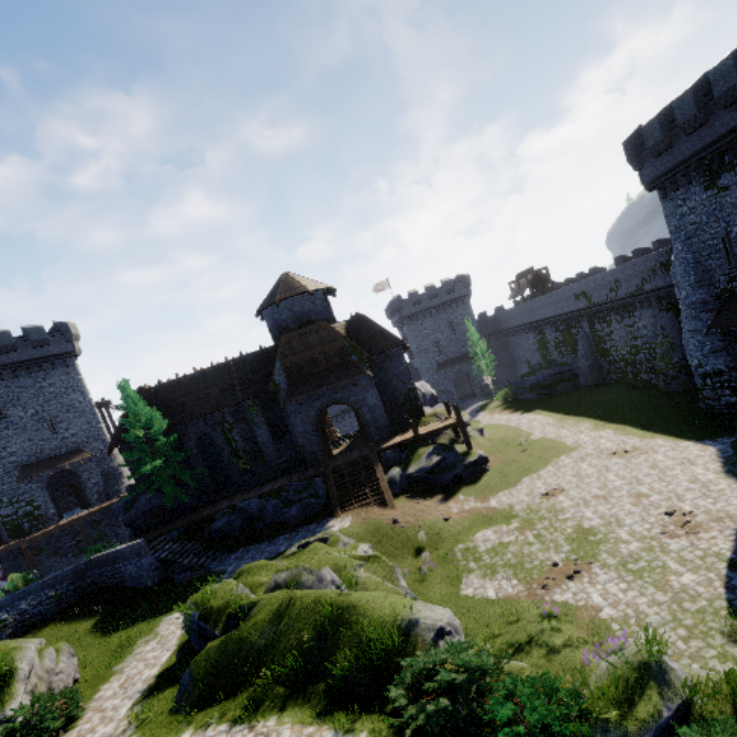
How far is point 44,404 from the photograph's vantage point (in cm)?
4674

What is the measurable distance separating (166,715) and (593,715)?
10556 mm

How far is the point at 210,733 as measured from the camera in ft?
34.4

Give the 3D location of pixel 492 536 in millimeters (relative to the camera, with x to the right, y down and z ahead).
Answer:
(5762, 7797, 21444)

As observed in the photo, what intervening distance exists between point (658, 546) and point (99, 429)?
48.9 m

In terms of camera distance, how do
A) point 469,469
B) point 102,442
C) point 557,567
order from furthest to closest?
point 102,442 → point 469,469 → point 557,567

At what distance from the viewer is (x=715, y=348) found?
26279 millimetres

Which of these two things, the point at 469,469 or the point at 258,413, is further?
the point at 258,413

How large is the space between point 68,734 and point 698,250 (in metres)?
34.0

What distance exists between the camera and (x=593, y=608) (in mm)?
13787

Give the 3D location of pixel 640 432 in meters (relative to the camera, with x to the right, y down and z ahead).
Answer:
(16.61, 3.98, 27.77)

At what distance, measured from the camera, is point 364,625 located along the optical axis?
1122 cm

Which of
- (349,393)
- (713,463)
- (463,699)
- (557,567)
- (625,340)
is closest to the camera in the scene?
(463,699)

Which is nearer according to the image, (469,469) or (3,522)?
(469,469)

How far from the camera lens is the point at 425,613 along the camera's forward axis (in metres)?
11.6

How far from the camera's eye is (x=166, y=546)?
1094 inches

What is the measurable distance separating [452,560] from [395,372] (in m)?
17.8

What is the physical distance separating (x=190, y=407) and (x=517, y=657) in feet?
95.7

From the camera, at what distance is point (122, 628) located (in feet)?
72.6

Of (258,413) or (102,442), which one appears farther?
(102,442)

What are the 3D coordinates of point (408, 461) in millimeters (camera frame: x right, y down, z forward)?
(2578, 5823, 29290)

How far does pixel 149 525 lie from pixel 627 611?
29.0 meters

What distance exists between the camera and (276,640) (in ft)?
40.5
